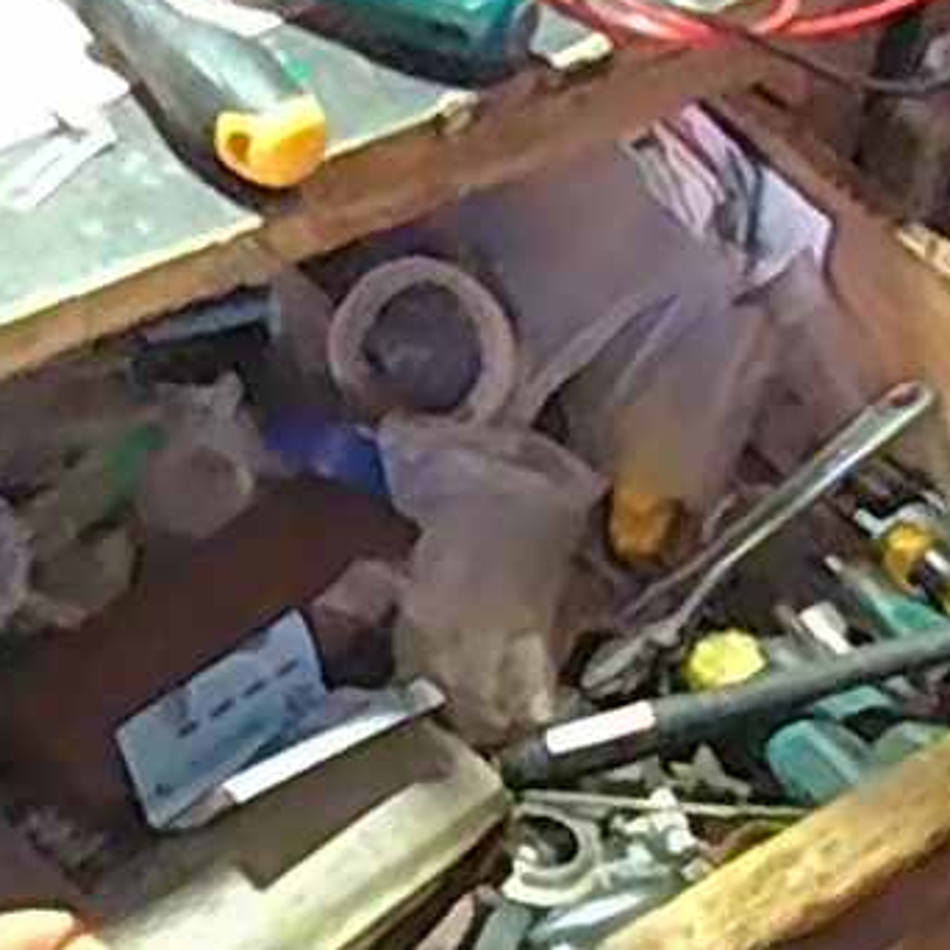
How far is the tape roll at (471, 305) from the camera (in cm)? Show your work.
Opposite edges: (325, 338), (515, 338)
Real size ≈ 6.3 cm
Apparent size = 515 − 325 = 190 px
Focal length ≈ 1890 px
Depth = focal length × real size ÷ apparent size = 1890 × 6.3 ÷ 190 = 62.7 cm
